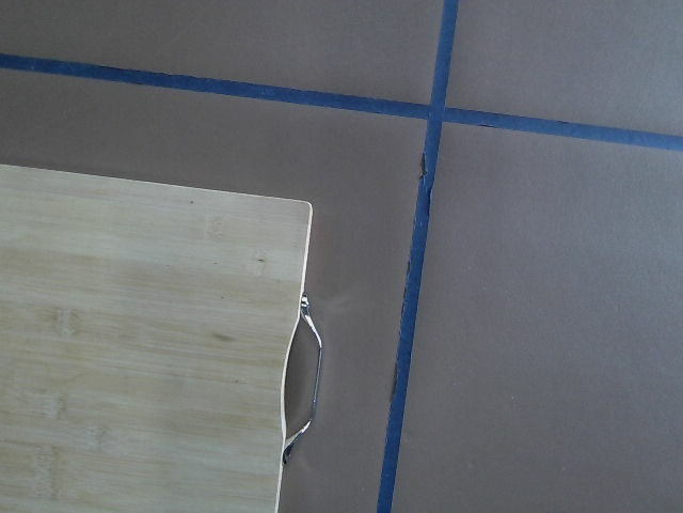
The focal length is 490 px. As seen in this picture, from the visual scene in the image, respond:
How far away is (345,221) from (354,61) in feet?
0.372

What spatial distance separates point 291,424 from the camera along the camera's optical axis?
1.145 feet

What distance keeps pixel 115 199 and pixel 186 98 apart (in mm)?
86

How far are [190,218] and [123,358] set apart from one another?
4.13 inches

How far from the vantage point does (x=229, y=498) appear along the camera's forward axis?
0.333 metres

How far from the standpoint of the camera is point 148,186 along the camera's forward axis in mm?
338

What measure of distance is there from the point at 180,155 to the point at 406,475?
0.908 feet

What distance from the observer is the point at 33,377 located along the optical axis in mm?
333

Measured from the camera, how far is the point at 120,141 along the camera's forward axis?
35.1cm

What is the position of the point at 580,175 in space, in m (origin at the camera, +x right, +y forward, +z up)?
(0.167, 0.348, 0.056)

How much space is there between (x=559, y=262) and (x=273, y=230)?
7.94 inches

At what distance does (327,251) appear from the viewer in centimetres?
35.0

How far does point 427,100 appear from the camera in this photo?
34.9cm

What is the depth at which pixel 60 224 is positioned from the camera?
33.6 cm

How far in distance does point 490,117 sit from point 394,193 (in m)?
0.087

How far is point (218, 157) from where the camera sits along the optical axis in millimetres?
350

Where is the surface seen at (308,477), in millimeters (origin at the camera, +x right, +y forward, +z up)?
(-24, 349, -157)

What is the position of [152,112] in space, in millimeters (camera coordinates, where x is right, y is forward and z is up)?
(-136, 351, 101)
